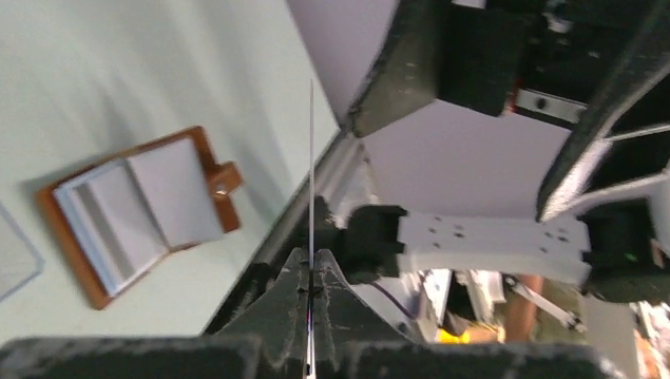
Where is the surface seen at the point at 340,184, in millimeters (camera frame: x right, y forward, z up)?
(8, 753, 9)

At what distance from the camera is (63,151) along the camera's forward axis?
1.124ft

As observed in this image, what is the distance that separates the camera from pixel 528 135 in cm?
74.8

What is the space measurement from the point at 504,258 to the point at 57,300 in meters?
0.42

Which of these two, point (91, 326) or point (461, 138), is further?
point (461, 138)

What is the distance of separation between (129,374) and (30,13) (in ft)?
1.32

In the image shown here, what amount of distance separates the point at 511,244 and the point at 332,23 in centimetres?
45.0

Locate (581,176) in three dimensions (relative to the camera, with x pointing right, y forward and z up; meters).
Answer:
(0.086, 0.161, 0.004)

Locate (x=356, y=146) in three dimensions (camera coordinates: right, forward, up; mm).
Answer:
(37, 837, 79)

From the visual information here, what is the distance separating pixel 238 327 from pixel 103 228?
0.32 meters

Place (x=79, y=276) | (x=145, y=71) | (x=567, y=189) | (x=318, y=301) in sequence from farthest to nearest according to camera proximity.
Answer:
1. (x=145, y=71)
2. (x=79, y=276)
3. (x=567, y=189)
4. (x=318, y=301)

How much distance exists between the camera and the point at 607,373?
3.3 centimetres

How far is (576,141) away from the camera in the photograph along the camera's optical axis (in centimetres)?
15.2

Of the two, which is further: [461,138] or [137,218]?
[461,138]

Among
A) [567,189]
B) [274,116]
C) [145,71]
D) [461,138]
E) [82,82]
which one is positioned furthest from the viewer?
[461,138]

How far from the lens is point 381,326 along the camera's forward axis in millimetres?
80

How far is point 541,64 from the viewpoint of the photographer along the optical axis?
0.736 ft

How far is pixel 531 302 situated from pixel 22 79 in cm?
148.6

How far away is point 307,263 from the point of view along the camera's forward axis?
0.12 metres

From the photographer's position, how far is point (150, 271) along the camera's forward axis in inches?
15.64

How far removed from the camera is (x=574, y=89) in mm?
218

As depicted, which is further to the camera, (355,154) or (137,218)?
(355,154)

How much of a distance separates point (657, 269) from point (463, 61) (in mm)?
338
